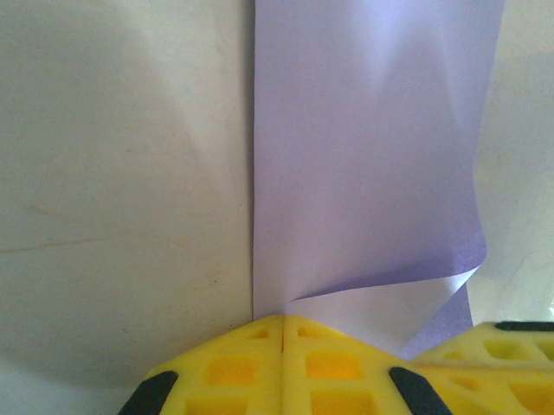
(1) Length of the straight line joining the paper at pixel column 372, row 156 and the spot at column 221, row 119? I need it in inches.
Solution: 1.9 inches
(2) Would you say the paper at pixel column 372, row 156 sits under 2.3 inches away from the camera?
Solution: No
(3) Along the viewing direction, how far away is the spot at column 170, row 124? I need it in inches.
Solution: 2.5 inches
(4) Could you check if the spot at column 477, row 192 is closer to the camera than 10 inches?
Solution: Yes
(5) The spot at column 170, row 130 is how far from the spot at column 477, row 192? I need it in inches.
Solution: 5.1 inches
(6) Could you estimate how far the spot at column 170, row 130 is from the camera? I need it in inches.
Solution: 2.5 inches
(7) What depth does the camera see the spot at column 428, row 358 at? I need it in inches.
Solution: 3.6 inches
